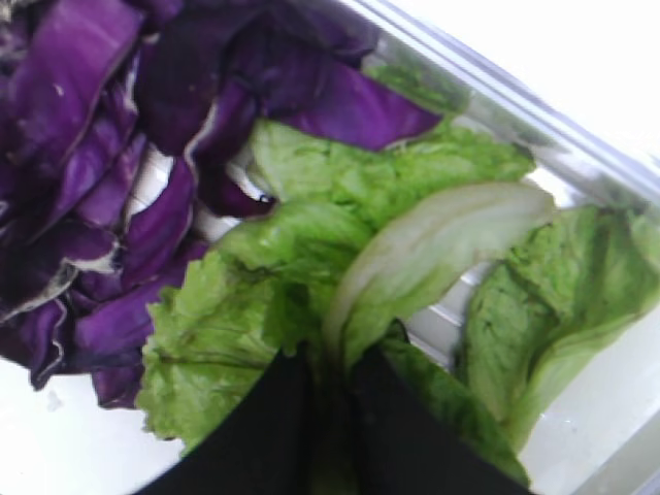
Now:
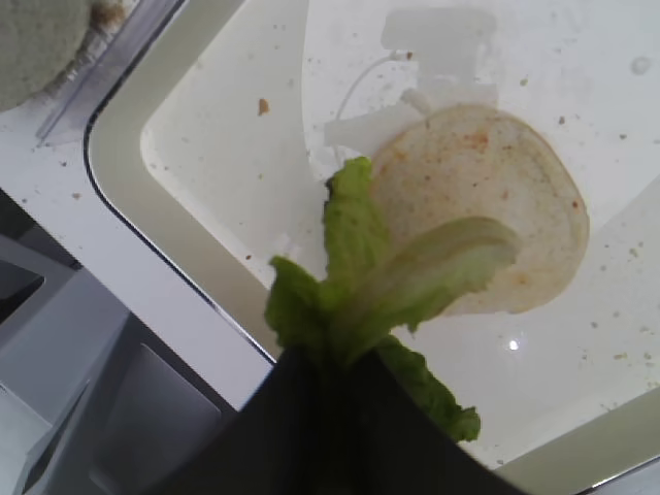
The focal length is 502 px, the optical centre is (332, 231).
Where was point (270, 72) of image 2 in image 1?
out of view
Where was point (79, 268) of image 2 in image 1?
out of view
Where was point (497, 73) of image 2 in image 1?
out of view
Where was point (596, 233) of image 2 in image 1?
out of view
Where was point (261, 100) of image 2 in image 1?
out of view
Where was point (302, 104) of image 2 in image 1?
out of view
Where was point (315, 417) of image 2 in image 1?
on the gripper
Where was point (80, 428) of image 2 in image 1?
out of view
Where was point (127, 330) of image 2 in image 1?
out of view
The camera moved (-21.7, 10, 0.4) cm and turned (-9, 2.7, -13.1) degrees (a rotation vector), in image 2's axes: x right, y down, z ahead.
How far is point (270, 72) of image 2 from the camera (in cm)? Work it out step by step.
In image 1: out of view, so can't triangulate
Estimated depth ≈ 20.4 cm
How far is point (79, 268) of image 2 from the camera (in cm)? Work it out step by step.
In image 1: out of view, so can't triangulate
Estimated depth ≈ 47.6 cm
